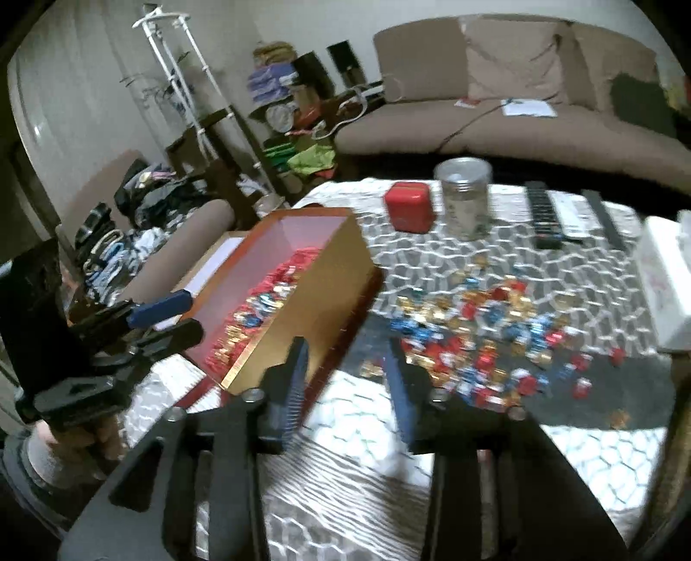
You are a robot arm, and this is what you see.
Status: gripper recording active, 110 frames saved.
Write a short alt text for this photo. Black gripper jaws reach over a table with an open box and a pile of colourful wrapped pieces in a cluttered living room.
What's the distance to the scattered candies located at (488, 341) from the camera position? 10.6 inches.
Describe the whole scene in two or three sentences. A living room is seen from a gripper's camera, with black jaws in the foreground and another gripper at the left. On a patterned tablecloth are an open box and a pile of small, shiny wrapped items in several colours, along with a few other objects. Behind the table are a sofa, a chair heaped with clothes and a cluttered corner.
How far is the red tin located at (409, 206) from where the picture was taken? 16.3 inches.
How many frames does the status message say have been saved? The status message says 110 frames have been saved.
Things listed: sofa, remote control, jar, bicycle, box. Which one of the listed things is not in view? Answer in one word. Bicycle
